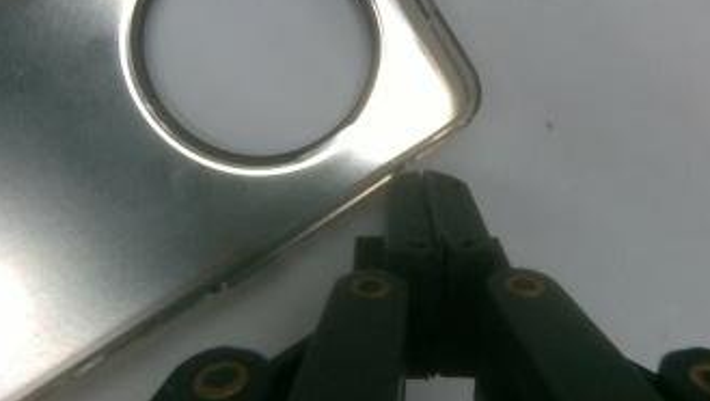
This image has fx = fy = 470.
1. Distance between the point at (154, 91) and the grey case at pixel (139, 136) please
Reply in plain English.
Roughly 0.011 m in a straight line.
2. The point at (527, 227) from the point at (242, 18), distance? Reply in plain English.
They're about 0.086 m apart.
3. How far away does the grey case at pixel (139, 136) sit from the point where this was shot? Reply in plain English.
The camera is 0.106 m from the grey case at pixel (139, 136).
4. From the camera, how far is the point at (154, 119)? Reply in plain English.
The camera is 0.106 m from the point at (154, 119).
